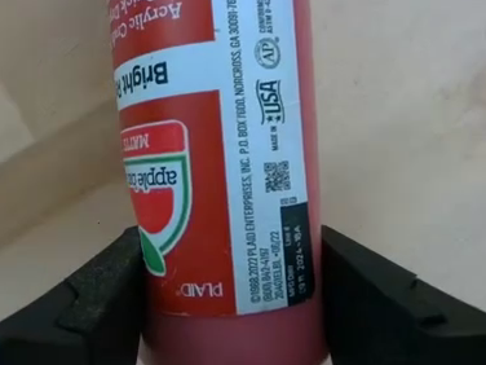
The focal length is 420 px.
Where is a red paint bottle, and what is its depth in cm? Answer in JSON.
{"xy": [215, 128], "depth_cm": 8.0}
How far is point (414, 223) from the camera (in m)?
0.14
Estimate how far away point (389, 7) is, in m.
0.14
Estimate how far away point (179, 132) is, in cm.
8.2
